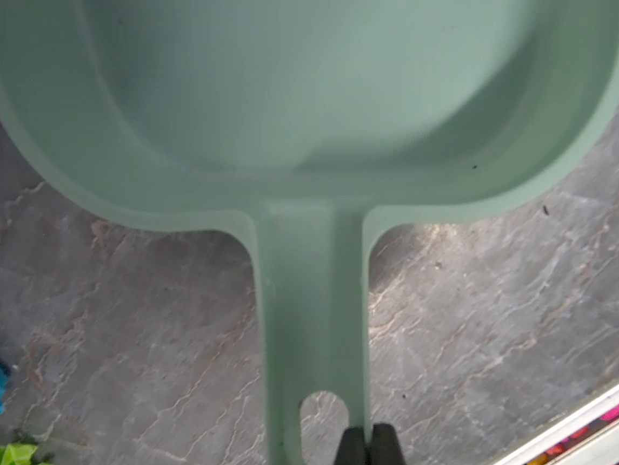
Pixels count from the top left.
the depth at pixel (448, 1)? Write numbers in words.
Ten centimetres
How far is the dustpan located at (301, 63) from pixel (517, 455)? Write numbers in words.
Seventeen centimetres
At what distance from the camera does the dustpan located at (301, 63) appear? Write numbers in words.
Eleven centimetres
What distance is pixel (517, 455) from the camera at? Write numbers in words.
Fifteen centimetres
